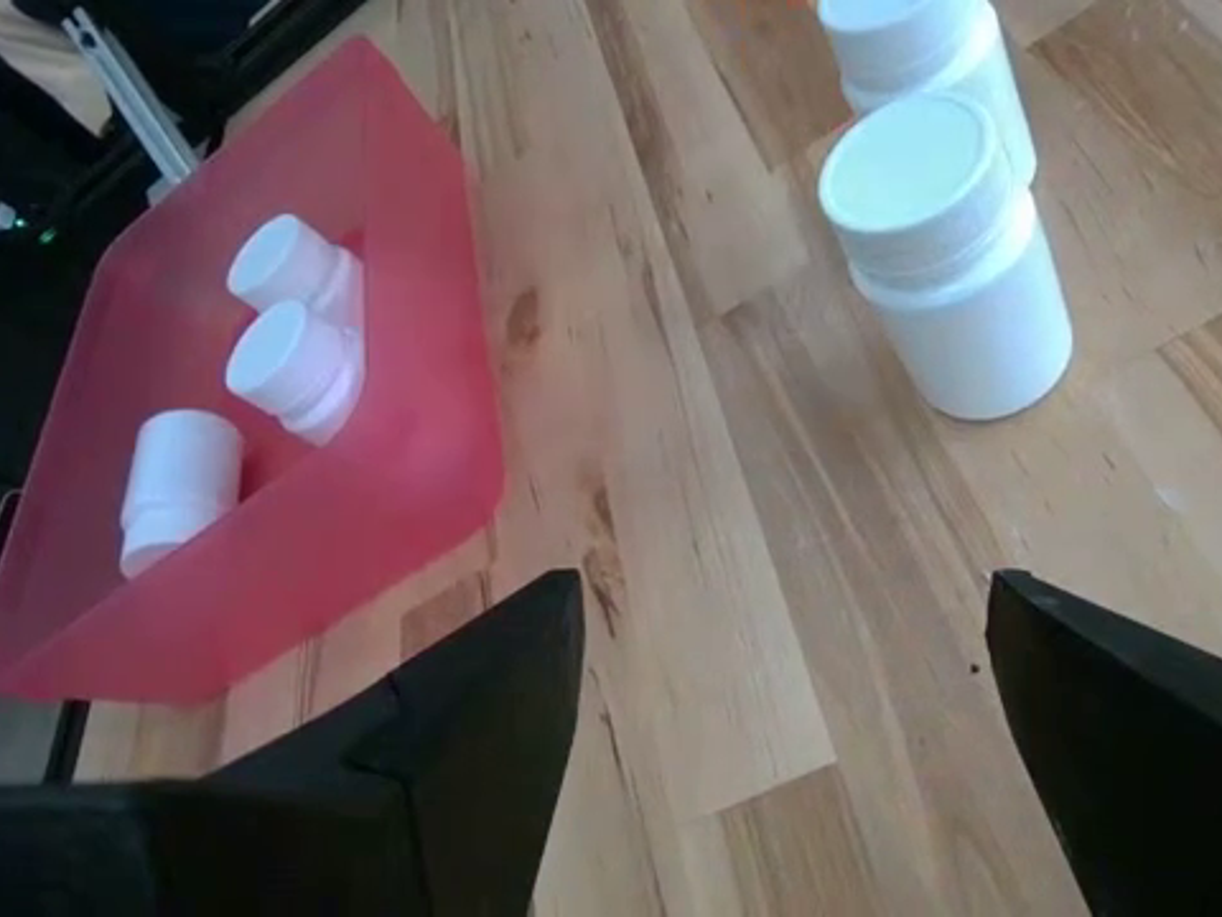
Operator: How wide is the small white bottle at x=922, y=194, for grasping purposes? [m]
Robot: roughly 0.037 meters
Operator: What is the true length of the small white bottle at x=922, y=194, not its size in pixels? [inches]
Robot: It's 3.0 inches long.
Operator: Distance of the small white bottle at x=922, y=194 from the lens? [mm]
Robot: Looks like 154 millimeters.
